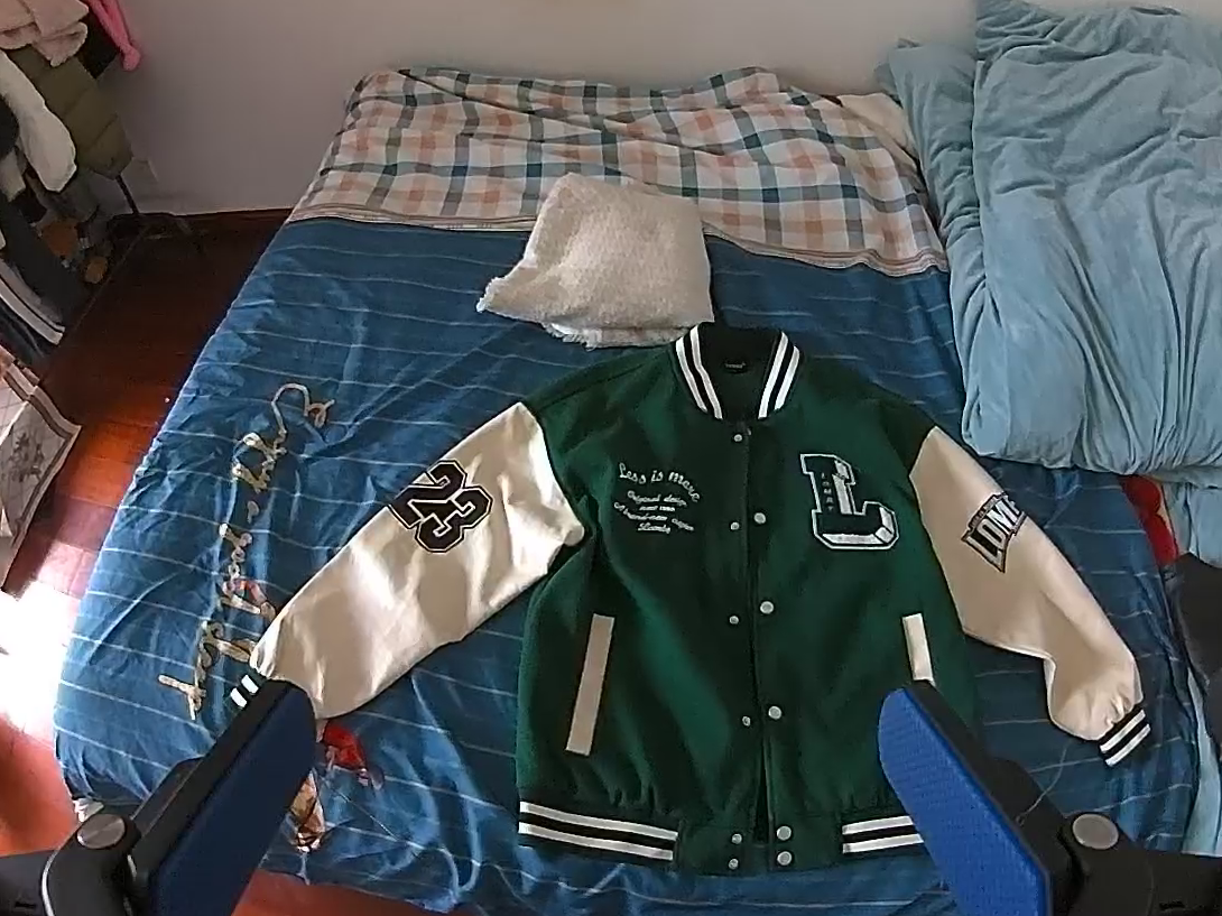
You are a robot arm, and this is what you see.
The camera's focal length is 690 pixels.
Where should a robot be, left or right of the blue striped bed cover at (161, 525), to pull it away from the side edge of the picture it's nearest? right
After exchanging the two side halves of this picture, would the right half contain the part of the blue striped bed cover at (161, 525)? yes
